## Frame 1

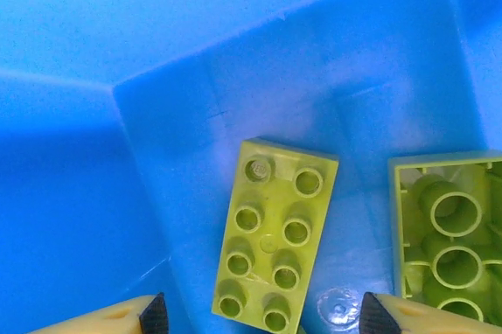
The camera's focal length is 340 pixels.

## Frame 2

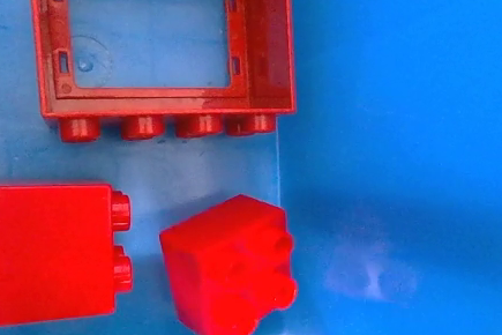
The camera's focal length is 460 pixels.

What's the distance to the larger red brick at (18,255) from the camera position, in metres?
0.098 metres.
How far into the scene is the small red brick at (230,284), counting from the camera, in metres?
0.128 metres.
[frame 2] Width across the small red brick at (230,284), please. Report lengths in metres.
0.039 metres.
